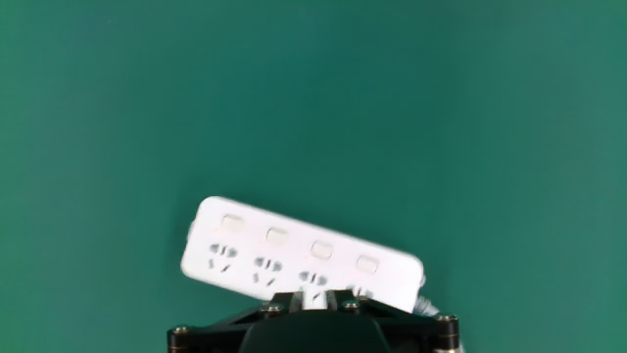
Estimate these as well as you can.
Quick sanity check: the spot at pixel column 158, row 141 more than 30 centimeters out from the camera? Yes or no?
yes

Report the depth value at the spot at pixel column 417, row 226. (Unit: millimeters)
417 millimeters

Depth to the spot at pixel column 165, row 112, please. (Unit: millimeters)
432 millimeters

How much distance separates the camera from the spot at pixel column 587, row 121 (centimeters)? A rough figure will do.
42 centimeters

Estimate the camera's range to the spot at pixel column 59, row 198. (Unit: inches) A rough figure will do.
17 inches

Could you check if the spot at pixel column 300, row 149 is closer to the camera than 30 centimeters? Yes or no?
no

